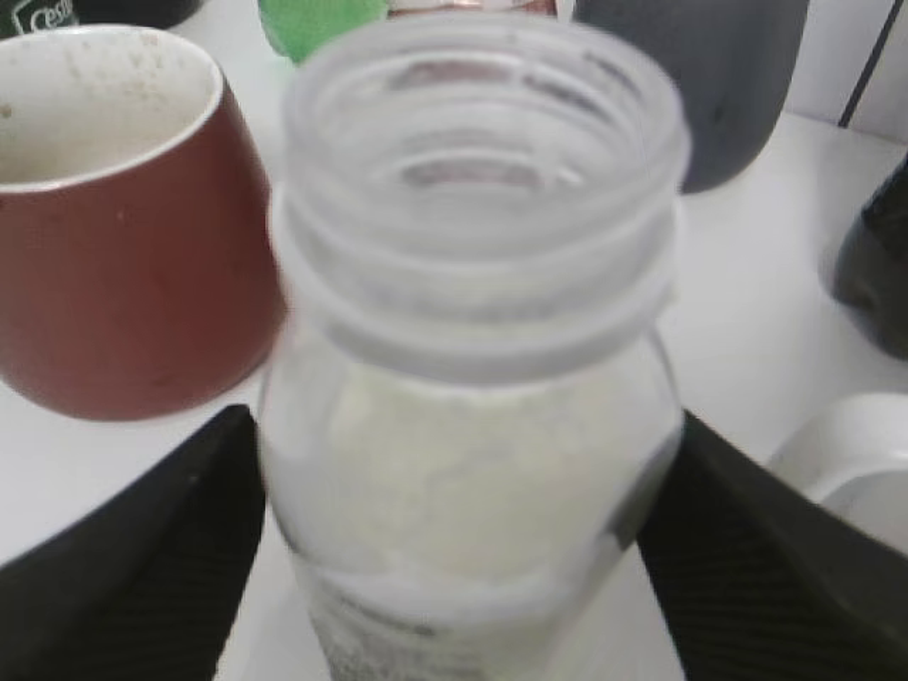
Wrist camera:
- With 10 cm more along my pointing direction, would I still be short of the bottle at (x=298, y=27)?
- yes
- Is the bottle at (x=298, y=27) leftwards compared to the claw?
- yes
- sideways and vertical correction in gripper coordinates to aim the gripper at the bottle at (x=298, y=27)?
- left 6.6 cm, up 6.0 cm
